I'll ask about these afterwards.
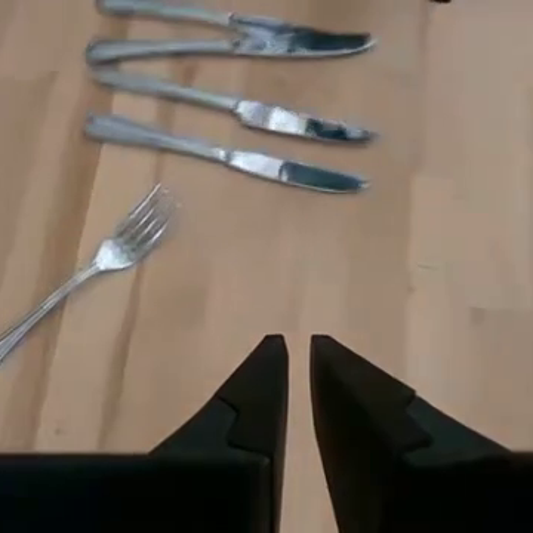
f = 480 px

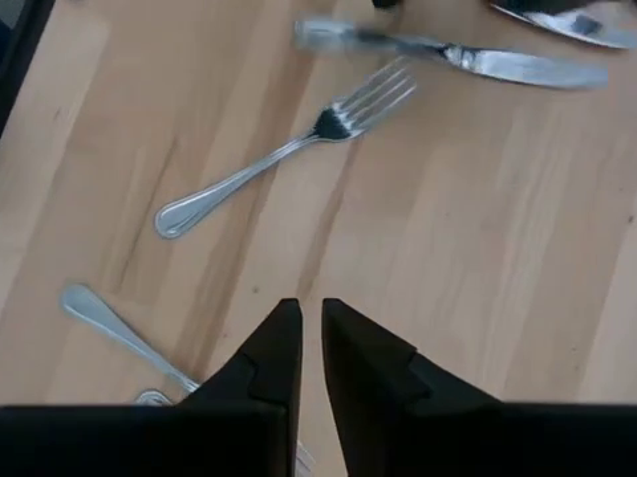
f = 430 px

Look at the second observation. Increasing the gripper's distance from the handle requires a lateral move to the right.
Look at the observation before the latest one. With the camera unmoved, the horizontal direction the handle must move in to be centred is right.
